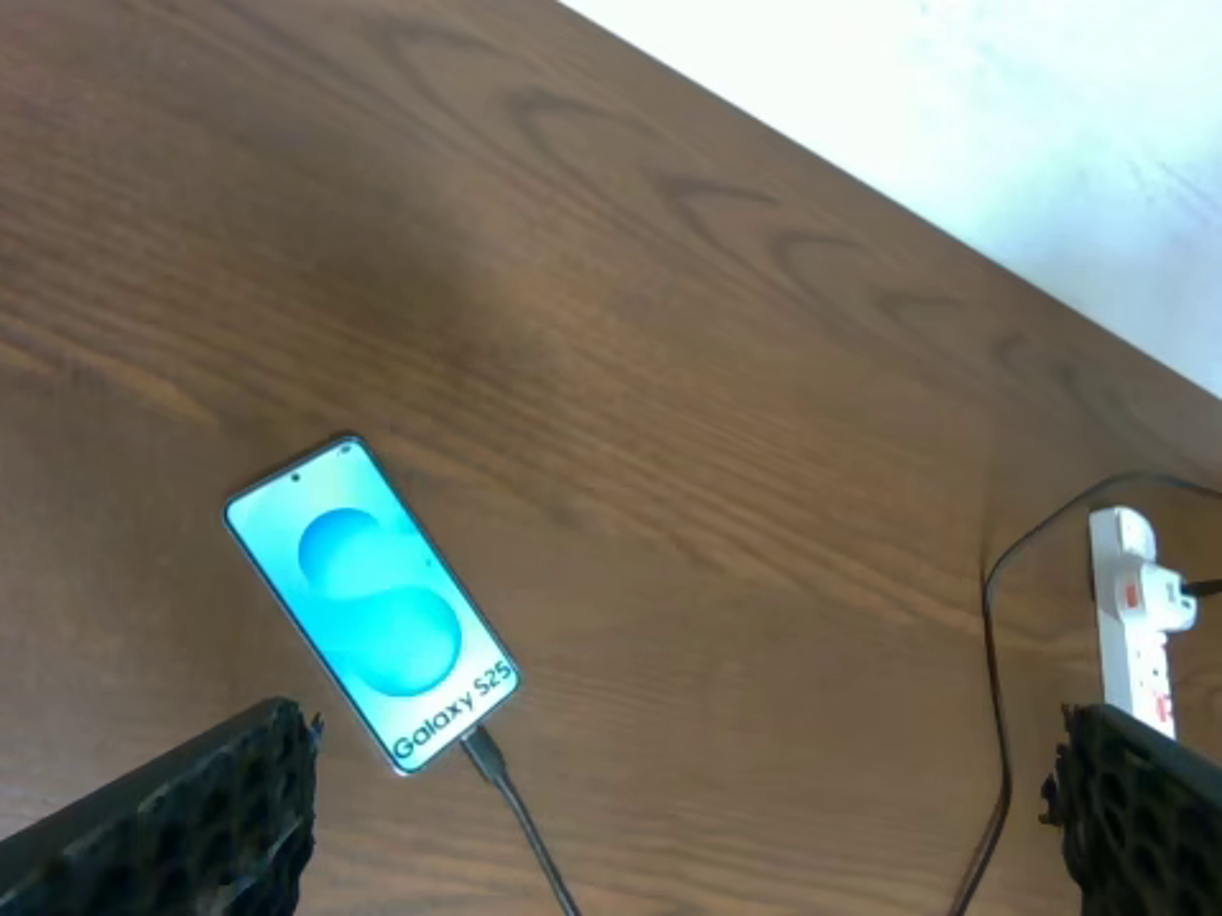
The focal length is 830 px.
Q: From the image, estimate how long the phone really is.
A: roughly 5.7 inches
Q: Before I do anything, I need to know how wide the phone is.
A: roughly 2.7 inches
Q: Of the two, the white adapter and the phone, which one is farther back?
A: the white adapter
